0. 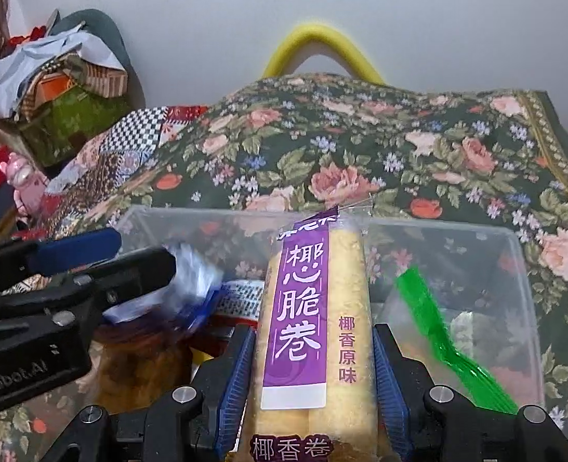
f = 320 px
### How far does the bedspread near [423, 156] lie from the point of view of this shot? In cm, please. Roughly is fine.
Roughly 31 cm.

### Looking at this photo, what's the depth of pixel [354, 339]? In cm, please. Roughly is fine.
10 cm, roughly.

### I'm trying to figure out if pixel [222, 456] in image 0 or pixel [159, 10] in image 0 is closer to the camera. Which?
Pretty sure it's pixel [222, 456] in image 0.

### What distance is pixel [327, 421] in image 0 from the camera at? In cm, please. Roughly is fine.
Estimated at 8 cm.

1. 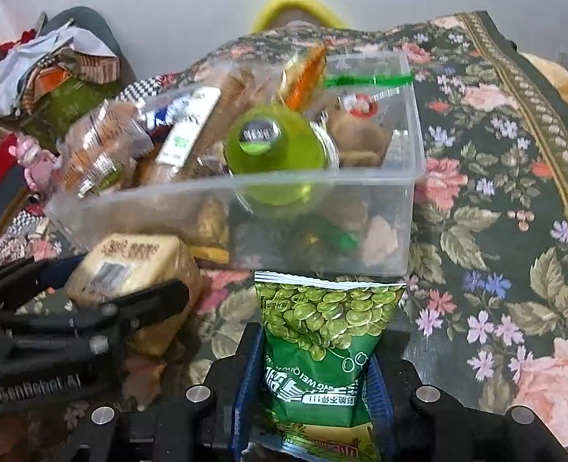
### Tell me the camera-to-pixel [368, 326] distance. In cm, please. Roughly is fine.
It's 10 cm away.

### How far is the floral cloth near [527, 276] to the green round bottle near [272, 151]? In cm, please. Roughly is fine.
Around 14 cm, point to point.

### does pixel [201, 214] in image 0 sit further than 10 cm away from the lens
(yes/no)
yes

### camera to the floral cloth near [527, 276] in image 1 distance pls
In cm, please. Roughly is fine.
About 13 cm from the camera.

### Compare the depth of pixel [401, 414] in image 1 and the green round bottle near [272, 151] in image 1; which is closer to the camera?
Should be pixel [401, 414] in image 1.

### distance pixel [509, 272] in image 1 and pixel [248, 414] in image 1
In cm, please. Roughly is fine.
Just about 15 cm.

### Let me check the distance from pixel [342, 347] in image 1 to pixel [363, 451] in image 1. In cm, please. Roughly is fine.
roughly 4 cm

